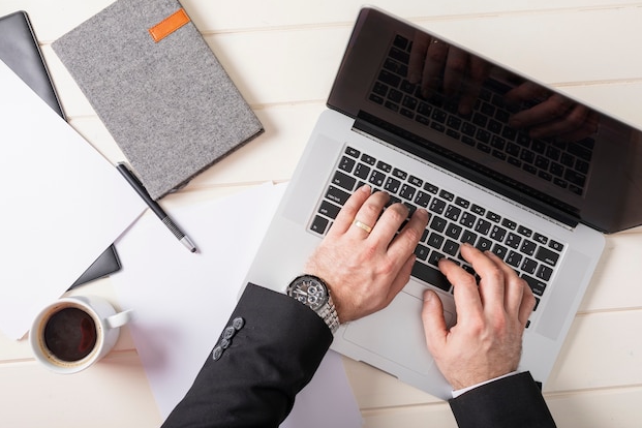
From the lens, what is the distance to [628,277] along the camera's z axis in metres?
0.83

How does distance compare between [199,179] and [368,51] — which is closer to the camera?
[368,51]

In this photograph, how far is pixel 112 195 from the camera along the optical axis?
81 centimetres

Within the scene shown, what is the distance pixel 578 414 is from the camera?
0.82 m

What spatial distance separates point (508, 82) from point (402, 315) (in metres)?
0.37

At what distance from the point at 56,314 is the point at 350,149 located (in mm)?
479

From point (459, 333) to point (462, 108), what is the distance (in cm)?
32

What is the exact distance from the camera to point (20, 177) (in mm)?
806

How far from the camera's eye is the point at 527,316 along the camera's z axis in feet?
2.52

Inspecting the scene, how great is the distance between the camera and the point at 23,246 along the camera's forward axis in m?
0.80

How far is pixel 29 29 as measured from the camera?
0.82 meters

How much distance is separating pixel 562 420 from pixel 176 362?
0.60m

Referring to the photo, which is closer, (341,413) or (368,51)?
(368,51)

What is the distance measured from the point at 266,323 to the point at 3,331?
1.37 feet

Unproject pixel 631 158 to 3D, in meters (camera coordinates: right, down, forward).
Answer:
(0.37, -0.07, 0.62)

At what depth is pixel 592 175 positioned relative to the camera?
692 mm

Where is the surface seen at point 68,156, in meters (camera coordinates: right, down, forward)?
(-0.39, -0.09, 0.81)

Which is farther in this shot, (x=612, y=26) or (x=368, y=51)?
(x=612, y=26)

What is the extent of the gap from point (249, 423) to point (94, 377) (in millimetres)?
293

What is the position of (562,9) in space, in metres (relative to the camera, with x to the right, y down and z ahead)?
(0.40, -0.33, 0.86)

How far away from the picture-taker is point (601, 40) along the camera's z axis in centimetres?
86
